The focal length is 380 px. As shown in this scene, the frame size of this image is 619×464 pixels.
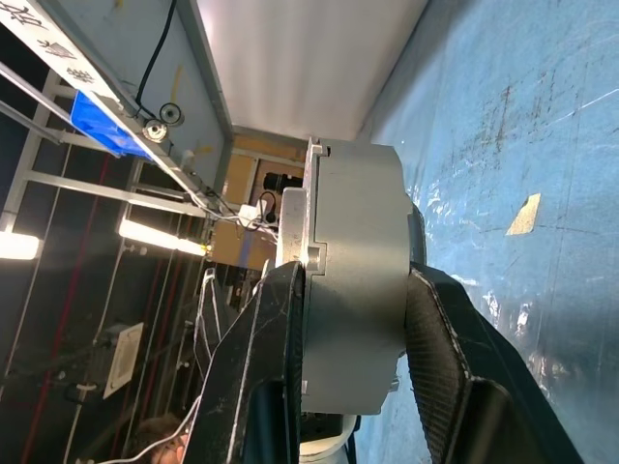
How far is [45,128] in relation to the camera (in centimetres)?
110.1

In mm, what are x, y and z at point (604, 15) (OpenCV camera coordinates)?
(171, -124, 217)

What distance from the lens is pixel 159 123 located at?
56.9 cm

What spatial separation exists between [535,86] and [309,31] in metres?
0.648

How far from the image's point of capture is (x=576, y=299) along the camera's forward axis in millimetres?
183

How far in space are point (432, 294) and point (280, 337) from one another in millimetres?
32

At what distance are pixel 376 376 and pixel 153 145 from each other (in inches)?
24.06

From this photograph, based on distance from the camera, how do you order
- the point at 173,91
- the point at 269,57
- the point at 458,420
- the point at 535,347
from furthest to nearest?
the point at 269,57, the point at 173,91, the point at 535,347, the point at 458,420

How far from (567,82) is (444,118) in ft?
0.730

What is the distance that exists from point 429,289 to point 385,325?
0.059 ft

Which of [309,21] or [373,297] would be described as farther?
[309,21]

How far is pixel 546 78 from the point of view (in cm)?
25.6

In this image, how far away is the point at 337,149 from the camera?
110 mm

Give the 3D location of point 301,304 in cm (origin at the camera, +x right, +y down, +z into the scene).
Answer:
(-0.1, 1.6, 8.5)

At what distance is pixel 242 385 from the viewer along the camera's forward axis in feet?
0.202

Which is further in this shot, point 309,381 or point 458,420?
point 309,381

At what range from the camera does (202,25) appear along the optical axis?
65.7 centimetres

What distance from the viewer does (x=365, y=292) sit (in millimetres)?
90

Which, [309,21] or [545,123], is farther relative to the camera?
[309,21]

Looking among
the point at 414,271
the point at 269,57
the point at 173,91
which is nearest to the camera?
the point at 414,271

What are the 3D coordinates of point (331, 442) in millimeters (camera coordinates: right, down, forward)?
(15, 126, 227)

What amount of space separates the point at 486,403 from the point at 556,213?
0.636 feet

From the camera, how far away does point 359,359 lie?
0.314ft
